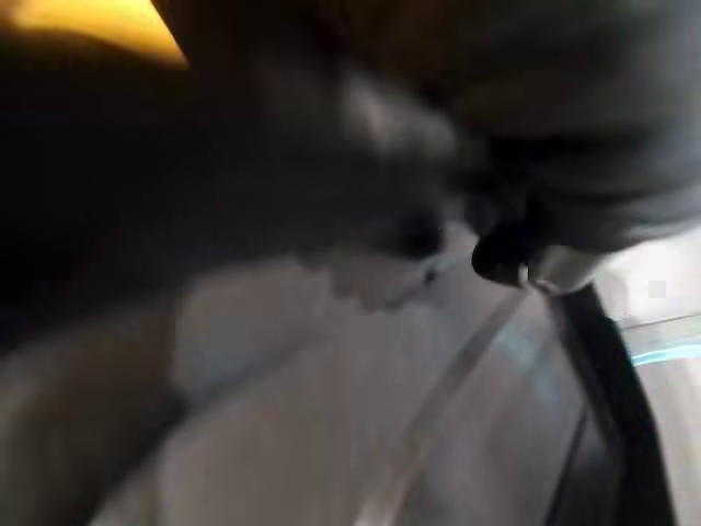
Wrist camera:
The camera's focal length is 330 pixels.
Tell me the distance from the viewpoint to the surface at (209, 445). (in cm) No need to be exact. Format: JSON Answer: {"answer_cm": 7}
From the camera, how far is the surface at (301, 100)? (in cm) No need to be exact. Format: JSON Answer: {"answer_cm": 8}
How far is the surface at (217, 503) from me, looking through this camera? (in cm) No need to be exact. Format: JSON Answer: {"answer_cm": 7}
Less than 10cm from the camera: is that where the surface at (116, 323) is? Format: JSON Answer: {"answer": true}
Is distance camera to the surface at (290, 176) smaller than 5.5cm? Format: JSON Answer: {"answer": false}
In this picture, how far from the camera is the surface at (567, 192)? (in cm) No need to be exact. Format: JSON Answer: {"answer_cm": 7}
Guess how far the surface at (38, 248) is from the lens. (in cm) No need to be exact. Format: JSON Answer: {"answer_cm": 5}
